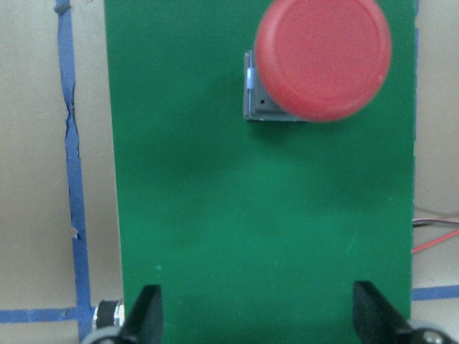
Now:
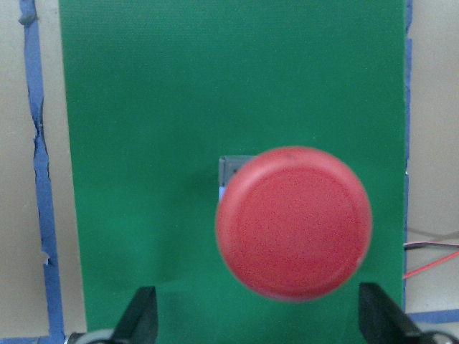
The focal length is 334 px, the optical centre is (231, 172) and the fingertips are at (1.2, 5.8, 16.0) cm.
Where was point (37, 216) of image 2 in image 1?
[67, 193]
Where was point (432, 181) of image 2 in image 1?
[438, 162]
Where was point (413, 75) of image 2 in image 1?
[419, 62]
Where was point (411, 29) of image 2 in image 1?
[417, 19]
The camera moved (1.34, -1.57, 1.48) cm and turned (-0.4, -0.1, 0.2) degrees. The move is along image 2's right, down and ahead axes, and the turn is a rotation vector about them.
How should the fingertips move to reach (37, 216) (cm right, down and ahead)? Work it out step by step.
Match in image 1: (67, 193)
Lens distortion: small
Corrected for the turn = (67, 193) rotated by (0.4, 0.1, -0.2) degrees = (68, 191)
Shift in x = 68 - 37 = 31 px
Pixels from centre = 68 - 231 = -163 px
Depth = (focal length * move right - pixels from centre * move ahead) / shift = (334 * 1.34 - (-163) * 1.48) / 31 = (447.56 - (-241.24)) / 31 = 688.8 / 31 = 22.2 cm
Right of the camera = (x - centre x) * depth / focal length = (37 - 231) * 22.2 / 334 = -12.9 cm
Down from the camera = (y - centre y) * depth / focal length = (216 - 172) * 22.2 / 334 = 2.9 cm
Offset = (right, down, depth) - fingertips = (-12.9, 2.9, 22.2) - (1.2, 5.8, 16.0) = (-14.1, -2.9, 6.2) cm
Would closing now pinch that exact spot? no
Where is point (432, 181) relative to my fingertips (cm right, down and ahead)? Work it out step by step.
Match in image 1: (438, 162)
Lens distortion: small
Corrected for the turn = (438, 162) rotated by (0.4, 0.1, -0.2) degrees = (439, 159)
Shift in y = 159 - 181 = -22 px
Pixels from centre = 159 - 172 = -13 px
Depth = (focal length * move down - pixels from centre * move ahead) / shift = (334 * (-1.57) - (-13) * 1.48) / (-22) = (-524.38 - (-19.24)) / (-22) = -505.14 / (-22) = 23.0 cm
Right of the camera = (x - centre x) * depth / focal length = (432 - 231) * 23.0 / 334 = 13.8 cm
Down from the camera = (y - centre y) * depth / focal length = (181 - 172) * 23.0 / 334 = 0.6 cm
Offset = (right, down, depth) - fingertips = (13.8, 0.6, 23.0) - (1.2, 5.8, 16.0) = (12.6, -5.2, 7.0) cm
Would closing now pinch that exact spot? no
